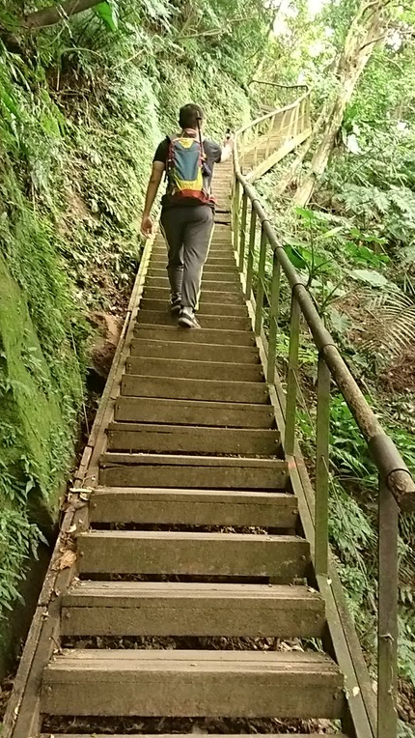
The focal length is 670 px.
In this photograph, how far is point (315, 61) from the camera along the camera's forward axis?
19.7 meters

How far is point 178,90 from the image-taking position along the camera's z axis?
12.5 meters

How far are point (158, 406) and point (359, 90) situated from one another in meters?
12.4

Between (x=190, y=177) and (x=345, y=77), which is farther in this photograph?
(x=345, y=77)

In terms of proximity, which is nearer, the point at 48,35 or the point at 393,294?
the point at 48,35

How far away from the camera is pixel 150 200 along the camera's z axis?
5.74 metres

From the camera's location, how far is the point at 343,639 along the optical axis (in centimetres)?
261

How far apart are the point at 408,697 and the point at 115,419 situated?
7.36 feet

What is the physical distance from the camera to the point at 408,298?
25.2 ft

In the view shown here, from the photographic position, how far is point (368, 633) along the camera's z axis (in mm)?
3610

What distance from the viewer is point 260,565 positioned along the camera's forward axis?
9.93ft

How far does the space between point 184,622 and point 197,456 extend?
121 cm

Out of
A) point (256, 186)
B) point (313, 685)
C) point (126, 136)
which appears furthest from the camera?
point (256, 186)

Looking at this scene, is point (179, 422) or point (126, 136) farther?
point (126, 136)

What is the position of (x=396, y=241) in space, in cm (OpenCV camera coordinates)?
(260, -175, 901)

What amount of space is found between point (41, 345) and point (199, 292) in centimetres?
260

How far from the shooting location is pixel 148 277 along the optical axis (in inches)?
278

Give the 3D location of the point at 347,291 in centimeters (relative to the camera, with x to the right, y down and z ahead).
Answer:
(159, -88, 743)

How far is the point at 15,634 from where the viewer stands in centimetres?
287

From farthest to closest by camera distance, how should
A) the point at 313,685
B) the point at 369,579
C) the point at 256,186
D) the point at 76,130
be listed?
the point at 256,186, the point at 76,130, the point at 369,579, the point at 313,685

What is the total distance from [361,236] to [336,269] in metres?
0.85

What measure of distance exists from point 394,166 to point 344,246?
3535 mm

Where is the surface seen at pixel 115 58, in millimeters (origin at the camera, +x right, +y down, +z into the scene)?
(-1112, -3768, 8050)
